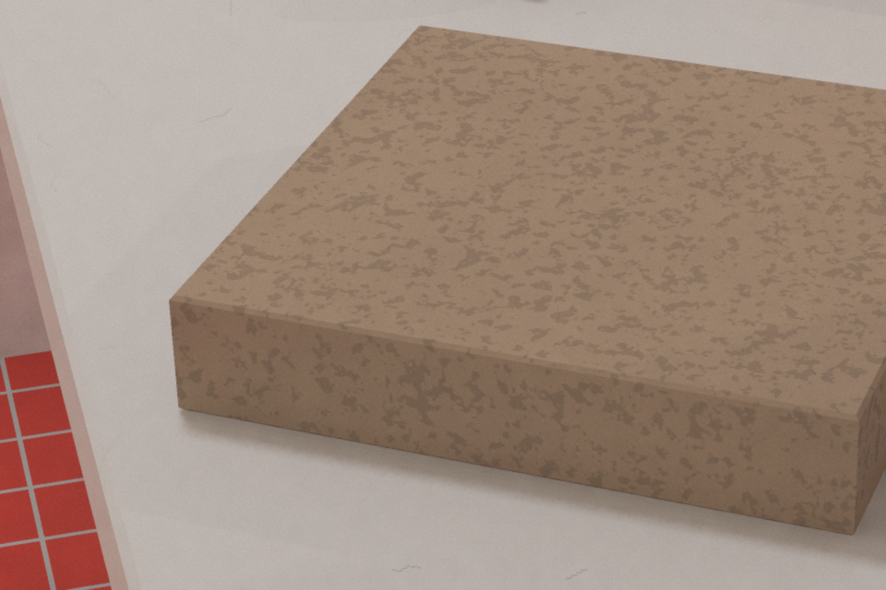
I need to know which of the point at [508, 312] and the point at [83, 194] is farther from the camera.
the point at [83, 194]
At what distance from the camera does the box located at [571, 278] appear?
57.5 cm
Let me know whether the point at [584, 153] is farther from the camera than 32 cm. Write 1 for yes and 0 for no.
1
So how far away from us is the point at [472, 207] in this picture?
60.1 cm
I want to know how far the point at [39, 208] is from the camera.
66.1 cm
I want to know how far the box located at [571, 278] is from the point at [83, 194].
13.9 cm
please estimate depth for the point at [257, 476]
56.7 cm
